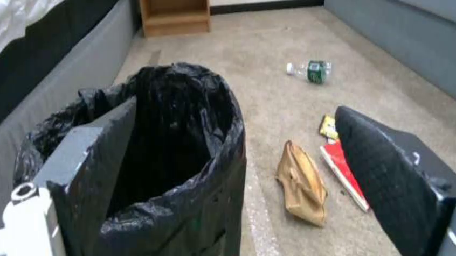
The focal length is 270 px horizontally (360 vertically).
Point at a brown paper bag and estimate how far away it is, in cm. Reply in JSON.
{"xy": [296, 172], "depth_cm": 61.3}
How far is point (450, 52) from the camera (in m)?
0.875
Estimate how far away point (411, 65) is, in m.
1.064
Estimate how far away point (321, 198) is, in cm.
56.6
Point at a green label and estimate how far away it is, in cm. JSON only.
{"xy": [316, 75], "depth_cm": 102.5}
